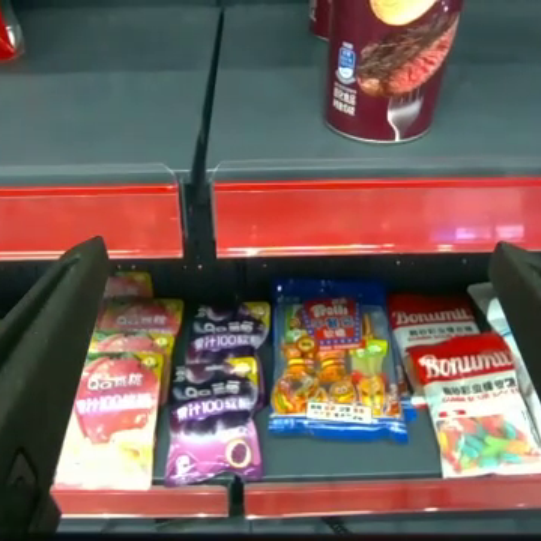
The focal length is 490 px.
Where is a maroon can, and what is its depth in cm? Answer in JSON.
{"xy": [391, 35], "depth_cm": 24.2}
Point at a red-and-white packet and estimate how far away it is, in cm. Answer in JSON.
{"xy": [487, 441], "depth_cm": 58.0}
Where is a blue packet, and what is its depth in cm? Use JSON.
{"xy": [334, 398], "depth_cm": 60.1}
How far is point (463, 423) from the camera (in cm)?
58.9
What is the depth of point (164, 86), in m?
0.354
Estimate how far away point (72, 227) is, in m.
0.273
